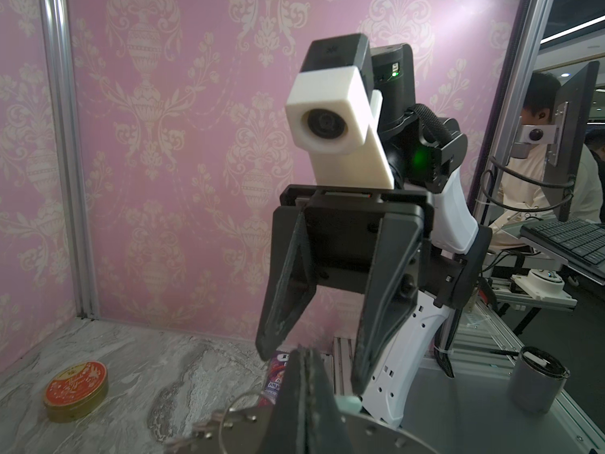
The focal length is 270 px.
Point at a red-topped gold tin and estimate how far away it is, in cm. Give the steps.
Position in the image: (76, 392)
Edge pixels: (68, 368), (85, 414)
Size in the image = √((85 − 68)² + (414 − 368)²) = 49 px
Real size ≈ 9.6 cm
Distance from the camera = focal length × real size / size in the image = 270 × 9.6 / 49 = 52.9 cm
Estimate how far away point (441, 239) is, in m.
0.395
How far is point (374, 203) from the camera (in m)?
0.167
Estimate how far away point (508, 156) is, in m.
0.592
